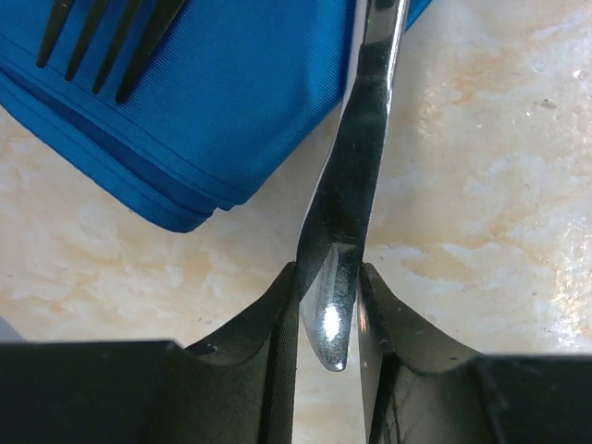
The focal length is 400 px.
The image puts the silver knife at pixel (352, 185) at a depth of 11.6 cm.
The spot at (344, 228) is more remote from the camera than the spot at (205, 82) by 2.5 cm.
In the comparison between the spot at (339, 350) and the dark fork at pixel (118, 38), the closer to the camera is the dark fork at pixel (118, 38).
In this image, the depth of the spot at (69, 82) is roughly 10.1 cm.
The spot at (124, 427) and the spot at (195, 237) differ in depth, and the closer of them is the spot at (124, 427).
